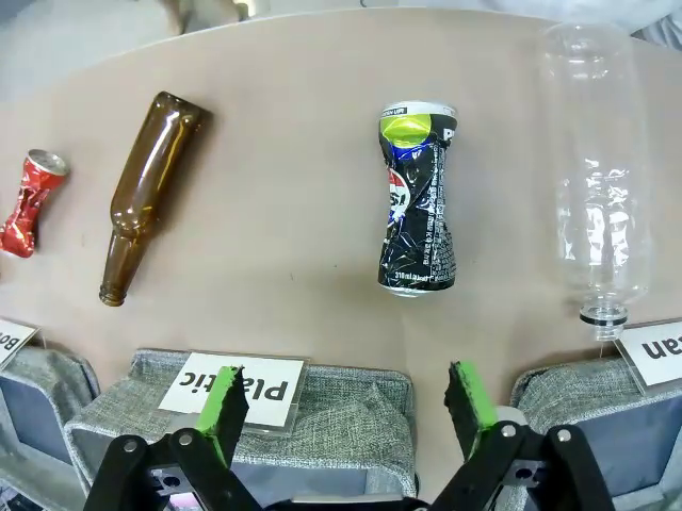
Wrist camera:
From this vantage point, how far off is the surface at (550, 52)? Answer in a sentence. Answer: It's about 26.4 cm away.
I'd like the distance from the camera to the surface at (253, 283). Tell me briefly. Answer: 31.6 cm, roughly.
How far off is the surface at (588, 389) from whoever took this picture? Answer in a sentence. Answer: It's roughly 24.7 cm from the lens.
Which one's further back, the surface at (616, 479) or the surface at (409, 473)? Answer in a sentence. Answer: The surface at (616, 479) sits farther back.
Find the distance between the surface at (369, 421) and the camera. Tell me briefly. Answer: Depth: 27.9 cm.
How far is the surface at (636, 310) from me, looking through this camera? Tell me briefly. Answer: Depth: 28.6 cm.
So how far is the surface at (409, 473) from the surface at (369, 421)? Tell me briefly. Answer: Looks like 6.2 cm.
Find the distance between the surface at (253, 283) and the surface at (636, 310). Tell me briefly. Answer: About 35.5 cm.
